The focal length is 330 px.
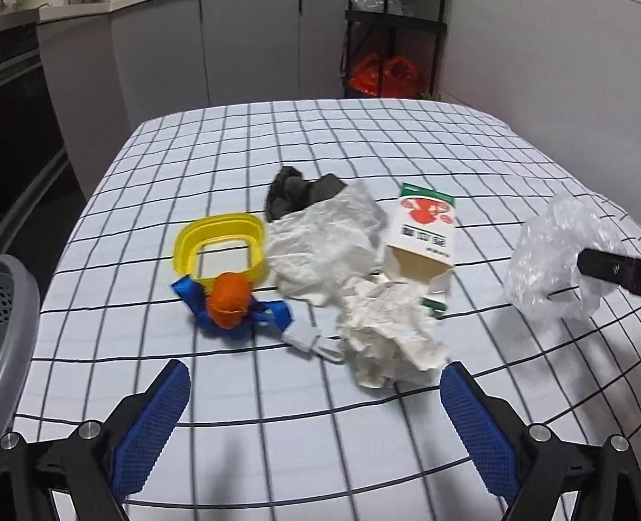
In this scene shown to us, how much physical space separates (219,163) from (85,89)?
2.648 feet

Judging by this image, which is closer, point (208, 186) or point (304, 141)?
point (208, 186)

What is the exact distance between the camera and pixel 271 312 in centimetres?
19.0

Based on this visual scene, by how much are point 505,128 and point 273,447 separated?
64.6 cm

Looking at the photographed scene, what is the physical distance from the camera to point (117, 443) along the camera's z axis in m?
0.058

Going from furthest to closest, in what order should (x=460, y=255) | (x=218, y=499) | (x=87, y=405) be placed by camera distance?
(x=460, y=255) > (x=87, y=405) > (x=218, y=499)

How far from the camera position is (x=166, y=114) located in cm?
110.2

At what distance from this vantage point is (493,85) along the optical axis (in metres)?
0.640

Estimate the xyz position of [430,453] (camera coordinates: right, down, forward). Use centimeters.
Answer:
(5.9, 10.1, 14.3)

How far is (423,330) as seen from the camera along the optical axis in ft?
0.452

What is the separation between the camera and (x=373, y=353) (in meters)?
0.152

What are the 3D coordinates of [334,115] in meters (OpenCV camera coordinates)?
(0.023, -0.236, 0.493)

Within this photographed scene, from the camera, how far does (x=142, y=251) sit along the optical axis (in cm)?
25.5

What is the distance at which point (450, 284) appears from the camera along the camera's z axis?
0.765 ft

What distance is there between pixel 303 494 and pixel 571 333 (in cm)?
22.6

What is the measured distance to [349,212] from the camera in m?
0.217

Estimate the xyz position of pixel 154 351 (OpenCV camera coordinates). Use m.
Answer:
(-0.108, 0.059, 0.186)

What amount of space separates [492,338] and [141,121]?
138.0cm

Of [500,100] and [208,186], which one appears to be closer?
[208,186]

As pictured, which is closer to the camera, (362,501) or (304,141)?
(362,501)

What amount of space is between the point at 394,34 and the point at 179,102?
2.884 feet

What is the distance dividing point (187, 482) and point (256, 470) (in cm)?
3.8

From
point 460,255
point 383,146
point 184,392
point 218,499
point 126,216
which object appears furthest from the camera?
point 383,146
